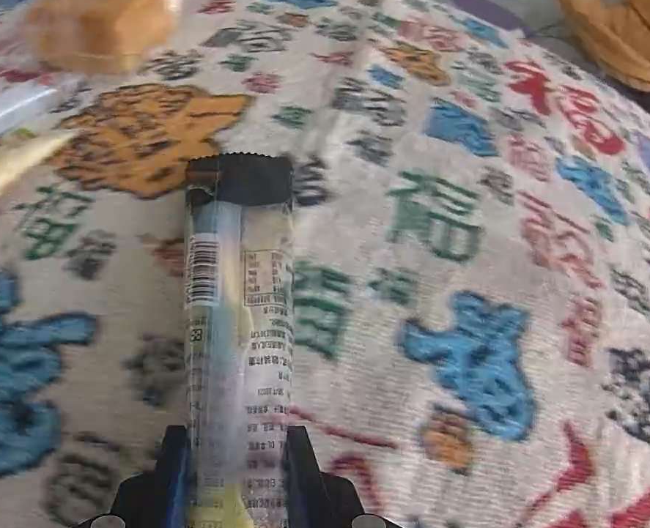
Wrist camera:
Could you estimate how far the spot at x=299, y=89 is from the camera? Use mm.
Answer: Approx. 235 millimeters
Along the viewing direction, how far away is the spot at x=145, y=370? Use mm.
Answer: Approx. 128 millimeters
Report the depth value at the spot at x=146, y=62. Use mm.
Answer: Approx. 233 millimeters
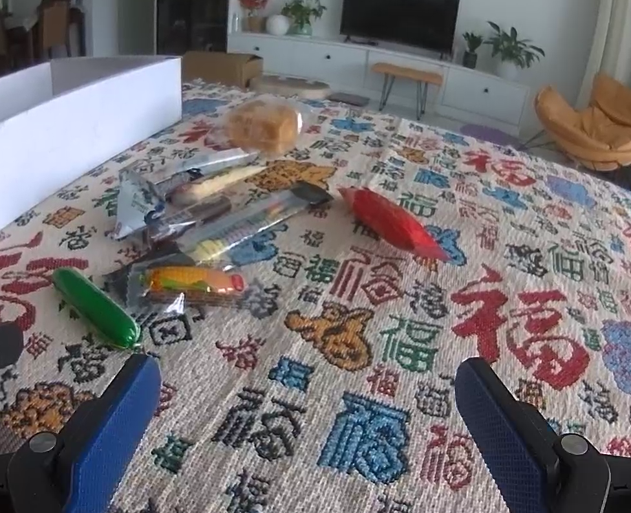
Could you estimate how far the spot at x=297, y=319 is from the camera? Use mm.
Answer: Approx. 253 millimeters
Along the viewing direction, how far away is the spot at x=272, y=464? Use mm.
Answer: Approx. 172 millimeters
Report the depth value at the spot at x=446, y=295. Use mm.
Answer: Approx. 290 millimeters
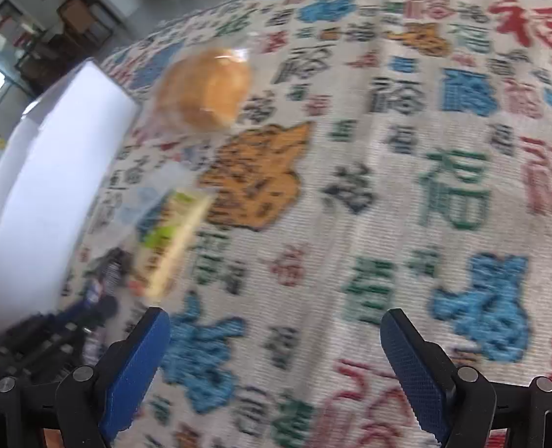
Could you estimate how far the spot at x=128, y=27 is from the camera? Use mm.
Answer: Approx. 2721 millimeters
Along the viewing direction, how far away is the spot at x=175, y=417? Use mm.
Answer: Approx. 160 millimeters
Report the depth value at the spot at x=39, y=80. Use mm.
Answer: Approx. 3220 millimeters
